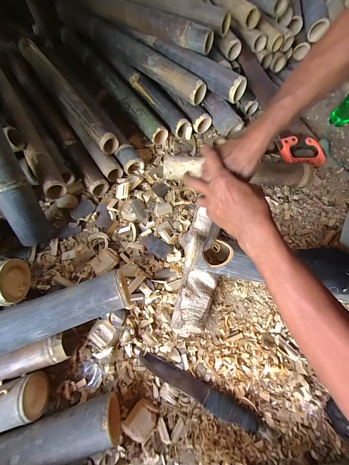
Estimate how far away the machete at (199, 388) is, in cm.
40.2
